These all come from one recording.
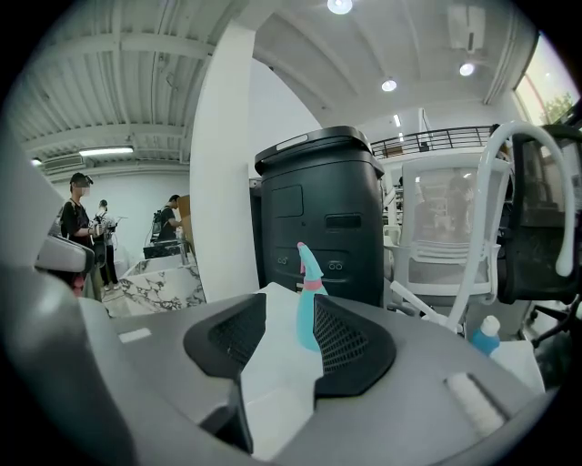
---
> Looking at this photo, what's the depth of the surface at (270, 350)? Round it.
0.20 metres.
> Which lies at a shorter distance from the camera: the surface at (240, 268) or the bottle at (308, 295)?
The bottle at (308, 295).
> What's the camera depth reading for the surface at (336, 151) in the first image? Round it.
0.44 metres.
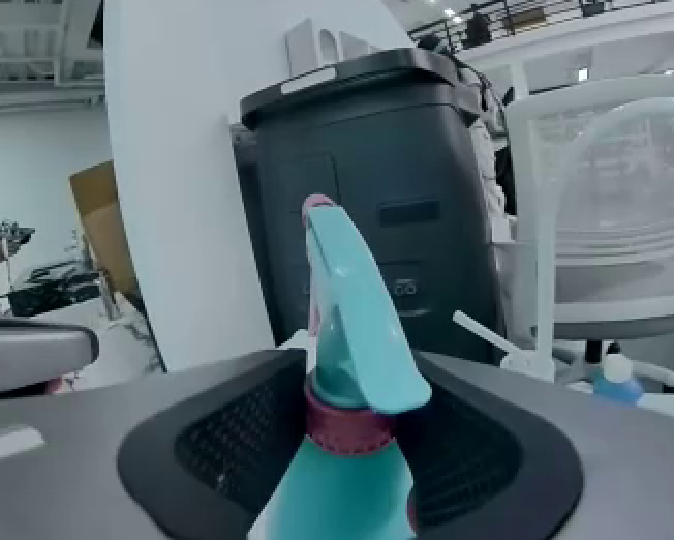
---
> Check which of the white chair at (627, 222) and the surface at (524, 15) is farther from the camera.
The surface at (524, 15).
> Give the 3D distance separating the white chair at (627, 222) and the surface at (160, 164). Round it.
1.00 metres.
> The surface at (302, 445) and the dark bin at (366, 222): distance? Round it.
0.57 metres.
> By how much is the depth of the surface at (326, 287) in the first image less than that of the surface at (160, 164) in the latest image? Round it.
0.09 metres.
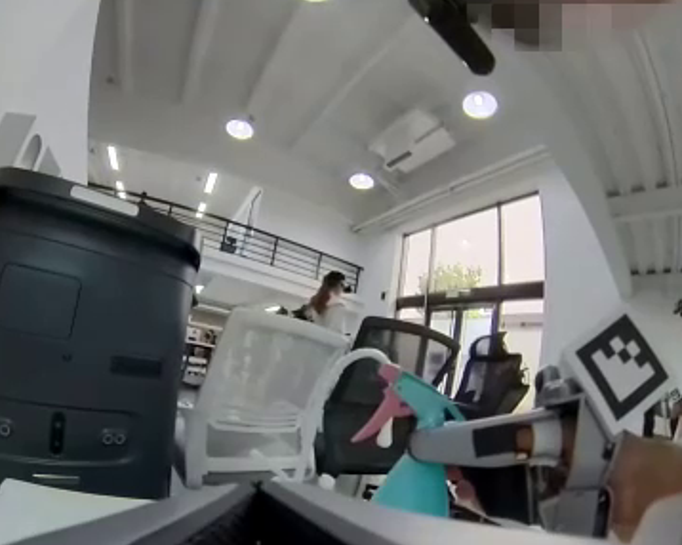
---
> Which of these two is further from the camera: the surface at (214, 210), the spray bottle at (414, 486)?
The surface at (214, 210).
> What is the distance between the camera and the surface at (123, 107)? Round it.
4.43 metres.
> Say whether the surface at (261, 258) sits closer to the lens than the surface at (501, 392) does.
No.
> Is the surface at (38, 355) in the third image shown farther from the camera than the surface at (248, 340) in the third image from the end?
Yes.
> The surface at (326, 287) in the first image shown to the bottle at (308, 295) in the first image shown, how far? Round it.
0.31 metres.
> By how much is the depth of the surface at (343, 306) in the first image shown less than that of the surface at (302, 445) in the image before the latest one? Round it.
0.03 metres.
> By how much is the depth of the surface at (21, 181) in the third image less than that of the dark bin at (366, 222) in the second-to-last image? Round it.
0.34 metres.
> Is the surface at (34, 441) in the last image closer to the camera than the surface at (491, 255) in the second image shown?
Yes.
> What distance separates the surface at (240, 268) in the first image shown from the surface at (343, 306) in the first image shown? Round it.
0.59 metres.
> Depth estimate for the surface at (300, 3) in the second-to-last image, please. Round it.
1.73 metres.
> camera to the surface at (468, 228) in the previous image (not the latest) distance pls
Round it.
0.61 metres.
